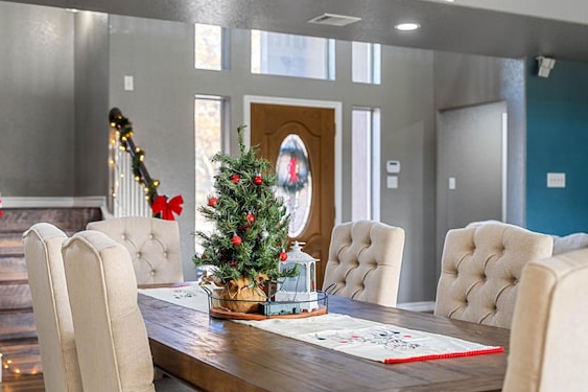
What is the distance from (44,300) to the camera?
2618mm

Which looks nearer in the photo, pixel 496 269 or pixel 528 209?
pixel 496 269

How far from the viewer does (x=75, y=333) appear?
229 centimetres

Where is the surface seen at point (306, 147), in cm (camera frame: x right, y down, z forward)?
(12, -46, 754)

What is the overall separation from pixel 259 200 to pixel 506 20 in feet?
10.4

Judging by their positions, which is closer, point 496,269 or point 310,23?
point 496,269

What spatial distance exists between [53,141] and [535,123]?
16.0 ft

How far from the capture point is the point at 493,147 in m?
8.03

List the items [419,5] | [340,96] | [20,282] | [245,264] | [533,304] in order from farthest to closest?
[340,96]
[20,282]
[419,5]
[245,264]
[533,304]

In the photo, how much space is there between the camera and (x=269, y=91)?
734cm

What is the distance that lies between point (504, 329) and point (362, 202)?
5.57 metres

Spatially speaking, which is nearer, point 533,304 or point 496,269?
point 533,304

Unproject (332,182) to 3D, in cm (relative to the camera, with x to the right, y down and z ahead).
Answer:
(37, -13, 768)

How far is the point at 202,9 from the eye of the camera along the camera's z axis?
488 cm

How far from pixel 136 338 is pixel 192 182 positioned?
5.03 metres

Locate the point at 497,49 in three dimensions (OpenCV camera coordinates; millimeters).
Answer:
(1617, -1161, 6330)

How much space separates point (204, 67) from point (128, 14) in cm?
216

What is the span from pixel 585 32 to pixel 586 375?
4836 mm

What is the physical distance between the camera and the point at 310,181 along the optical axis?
757cm

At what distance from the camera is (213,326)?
2.57 meters

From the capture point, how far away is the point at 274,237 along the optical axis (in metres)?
2.70

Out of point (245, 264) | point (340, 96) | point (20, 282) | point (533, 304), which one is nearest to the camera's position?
point (533, 304)

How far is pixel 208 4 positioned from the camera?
4.76 meters
